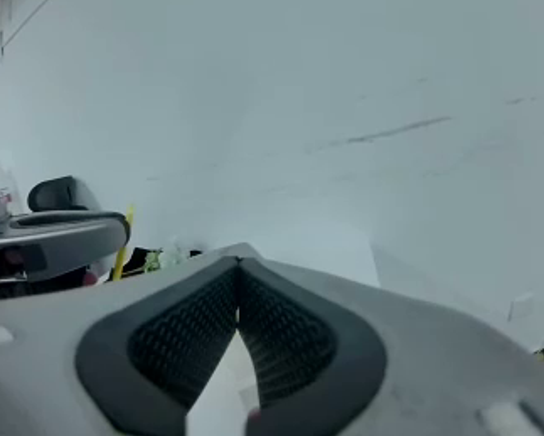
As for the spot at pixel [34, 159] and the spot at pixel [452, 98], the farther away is the spot at pixel [34, 159].
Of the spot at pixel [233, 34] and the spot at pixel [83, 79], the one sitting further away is the spot at pixel [83, 79].
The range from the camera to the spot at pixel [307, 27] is 58cm.
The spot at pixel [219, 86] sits 70cm from the camera.
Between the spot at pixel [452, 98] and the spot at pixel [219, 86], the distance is 69cm.
